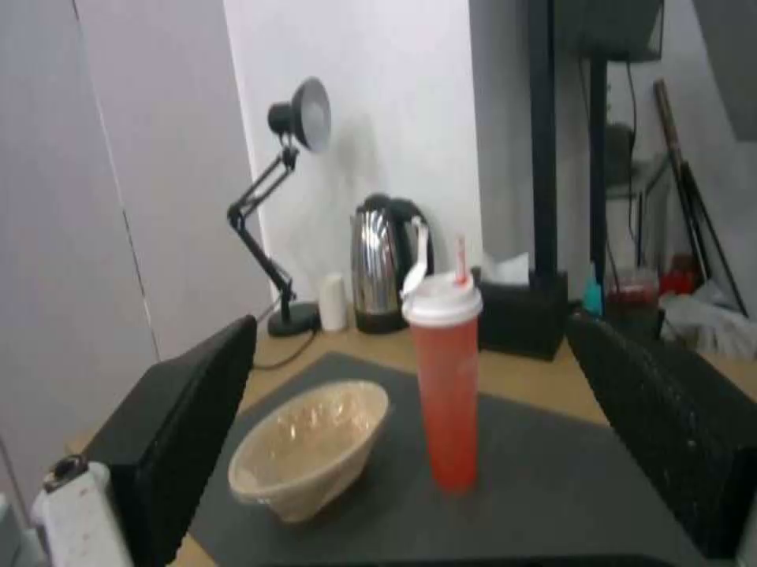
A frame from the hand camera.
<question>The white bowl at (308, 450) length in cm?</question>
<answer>20.9 centimeters</answer>
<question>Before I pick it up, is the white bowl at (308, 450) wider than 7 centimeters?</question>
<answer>Yes</answer>
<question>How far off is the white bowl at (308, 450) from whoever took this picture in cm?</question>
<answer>53.1 centimeters</answer>
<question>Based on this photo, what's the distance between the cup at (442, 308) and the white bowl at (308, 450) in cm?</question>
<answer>26.1 centimeters</answer>
